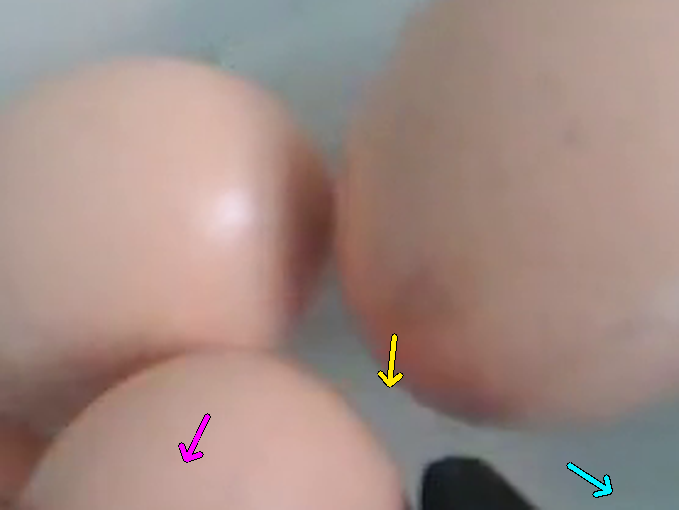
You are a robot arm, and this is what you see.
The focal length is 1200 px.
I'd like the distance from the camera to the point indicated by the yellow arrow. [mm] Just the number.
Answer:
160
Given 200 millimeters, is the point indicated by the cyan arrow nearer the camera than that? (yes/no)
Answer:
yes
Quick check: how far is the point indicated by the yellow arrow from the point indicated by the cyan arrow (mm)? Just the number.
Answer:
29
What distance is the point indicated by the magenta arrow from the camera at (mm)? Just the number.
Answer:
98
